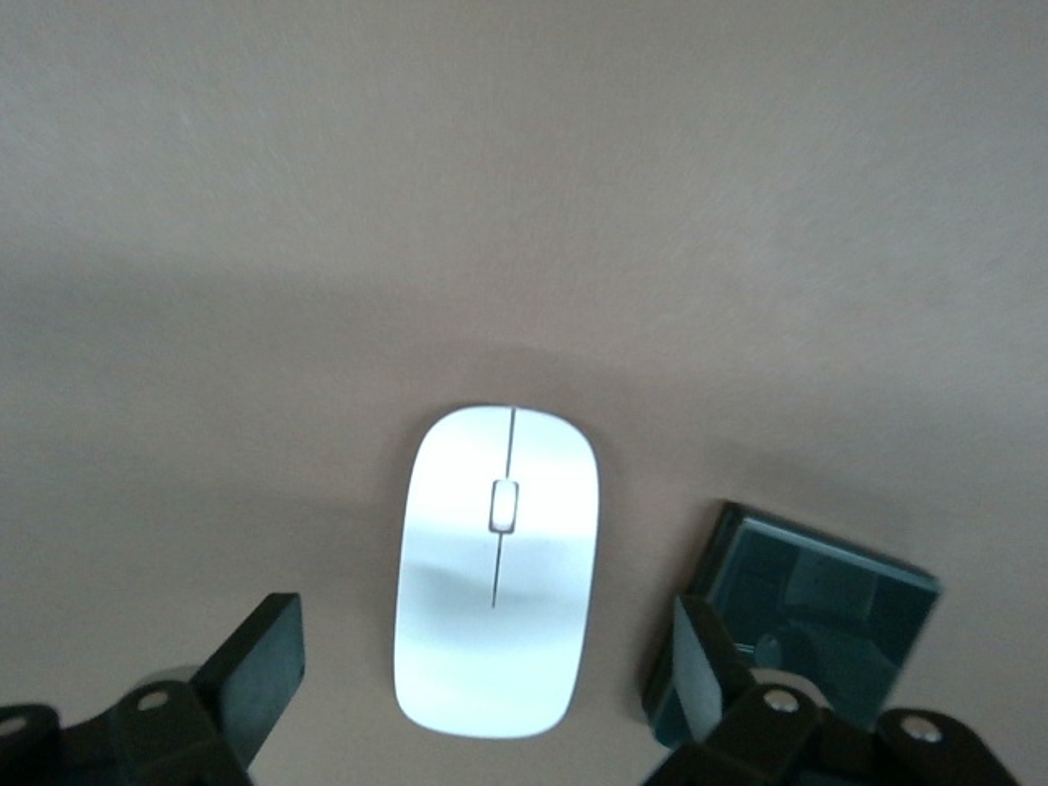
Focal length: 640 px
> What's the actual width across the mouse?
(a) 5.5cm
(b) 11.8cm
(a)
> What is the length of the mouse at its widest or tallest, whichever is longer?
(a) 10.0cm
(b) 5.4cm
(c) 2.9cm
(a)
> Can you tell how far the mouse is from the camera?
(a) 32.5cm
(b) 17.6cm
(b)
